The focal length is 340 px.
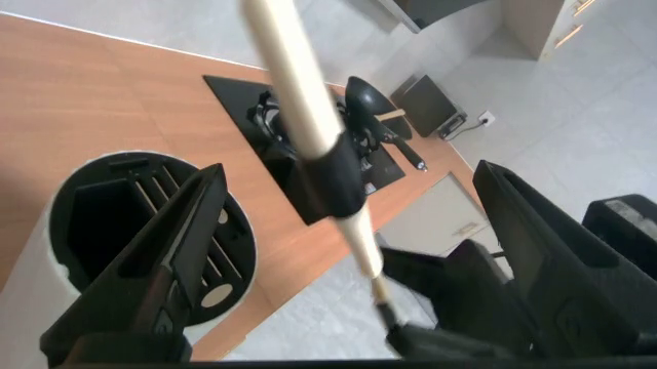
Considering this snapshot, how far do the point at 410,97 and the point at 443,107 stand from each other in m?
0.18

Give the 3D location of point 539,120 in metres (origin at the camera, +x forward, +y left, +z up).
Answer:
(1.662, -1.069, 0.344)

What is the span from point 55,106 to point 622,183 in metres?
2.07

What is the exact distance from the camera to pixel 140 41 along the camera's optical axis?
639mm

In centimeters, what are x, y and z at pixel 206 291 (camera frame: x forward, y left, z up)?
(21.3, 7.8, -6.6)

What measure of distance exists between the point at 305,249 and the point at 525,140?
1558 millimetres

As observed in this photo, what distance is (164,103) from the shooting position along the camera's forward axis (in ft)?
1.89

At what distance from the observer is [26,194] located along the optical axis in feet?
1.14

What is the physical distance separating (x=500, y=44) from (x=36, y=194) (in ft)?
6.46

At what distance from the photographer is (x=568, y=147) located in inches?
63.65

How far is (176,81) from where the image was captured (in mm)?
629

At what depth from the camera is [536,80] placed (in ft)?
5.42

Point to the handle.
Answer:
(298,92)

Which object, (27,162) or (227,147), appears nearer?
(27,162)

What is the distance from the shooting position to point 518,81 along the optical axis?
1686mm

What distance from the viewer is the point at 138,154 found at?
0.23m

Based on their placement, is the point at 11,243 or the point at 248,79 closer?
the point at 11,243

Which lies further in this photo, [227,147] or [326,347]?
[326,347]

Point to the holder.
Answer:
[30, 256]
